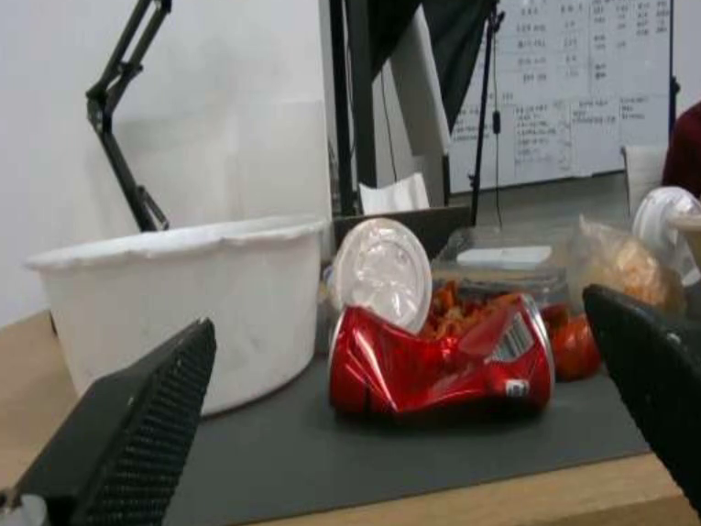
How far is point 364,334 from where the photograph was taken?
0.277 metres

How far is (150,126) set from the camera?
2.502ft

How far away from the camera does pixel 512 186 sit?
270.3 cm

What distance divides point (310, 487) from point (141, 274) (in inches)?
5.45

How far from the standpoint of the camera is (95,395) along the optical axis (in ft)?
0.289

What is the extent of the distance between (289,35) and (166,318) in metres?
0.585

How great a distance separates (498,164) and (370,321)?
2585 mm

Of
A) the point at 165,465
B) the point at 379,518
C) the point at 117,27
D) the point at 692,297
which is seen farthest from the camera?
the point at 117,27

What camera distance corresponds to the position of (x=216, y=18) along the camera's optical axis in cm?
75.9

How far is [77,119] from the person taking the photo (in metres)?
0.756

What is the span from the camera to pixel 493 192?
2.742 m

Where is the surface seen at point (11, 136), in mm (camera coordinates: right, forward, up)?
(-564, 749, 158)

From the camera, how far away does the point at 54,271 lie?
0.278m

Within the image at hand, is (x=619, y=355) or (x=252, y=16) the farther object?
(x=252, y=16)

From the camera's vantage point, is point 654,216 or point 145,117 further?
point 145,117

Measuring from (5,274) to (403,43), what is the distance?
3.546ft

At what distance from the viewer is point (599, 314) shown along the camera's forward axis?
4.49 inches

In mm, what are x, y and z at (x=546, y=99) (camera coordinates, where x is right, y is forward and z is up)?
(1175, 2664, 733)

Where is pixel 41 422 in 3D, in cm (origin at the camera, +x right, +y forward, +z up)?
(-23.1, 33.3, -9.0)

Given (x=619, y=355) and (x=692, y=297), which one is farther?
(x=692, y=297)

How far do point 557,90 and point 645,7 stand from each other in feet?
2.113

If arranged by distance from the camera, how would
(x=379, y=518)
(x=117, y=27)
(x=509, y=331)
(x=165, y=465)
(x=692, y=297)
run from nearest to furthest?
1. (x=165, y=465)
2. (x=379, y=518)
3. (x=509, y=331)
4. (x=692, y=297)
5. (x=117, y=27)

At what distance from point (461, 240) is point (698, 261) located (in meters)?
0.298
